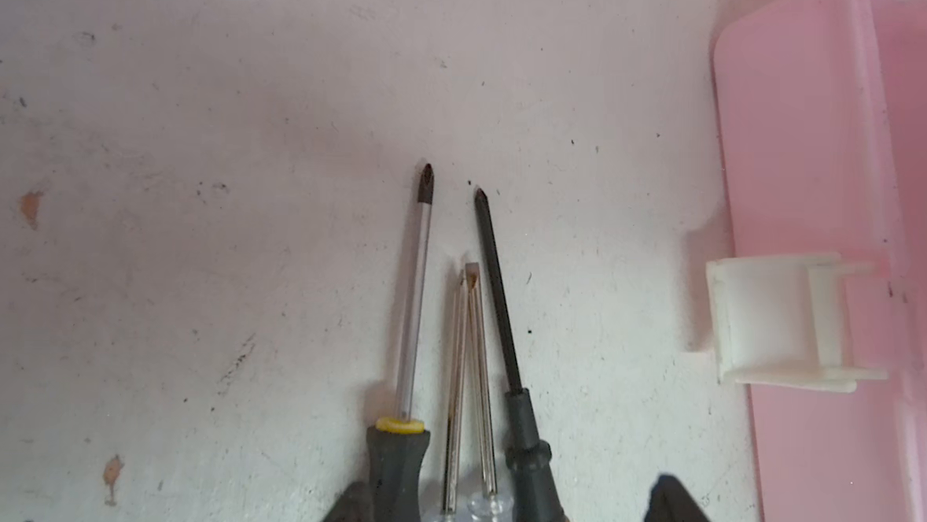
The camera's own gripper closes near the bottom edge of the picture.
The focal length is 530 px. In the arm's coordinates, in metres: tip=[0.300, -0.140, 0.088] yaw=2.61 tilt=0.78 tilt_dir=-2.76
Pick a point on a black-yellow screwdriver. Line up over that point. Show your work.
Black-yellow screwdriver: at (395, 439)
Where the gripper would land: (381, 431)
Error right in the picture: about 0.004 m
Error up in the picture: about -0.002 m
Picture right, in the arm's axes = (cos(yaw), sin(yaw)) = (cos(2.61), sin(2.61)) = (-0.862, 0.507)
Picture up, in the arm's axes = (-sin(yaw), cos(yaw)) = (-0.507, -0.862)
Move = error right * picture right + error up * picture up = 0.004 * (-0.862, 0.507) + (-0.002) * (-0.507, -0.862) = (-0.002, 0.004) m
New position = tip + move = (0.300, -0.140) + (-0.002, 0.004) = (0.298, -0.136) m
Distance to move = sqrt((-0.002)^2 + 0.004^2) = 0.004 m
Lined up to begin with (within 0.02 m)? 0.004 < 0.02, so yes
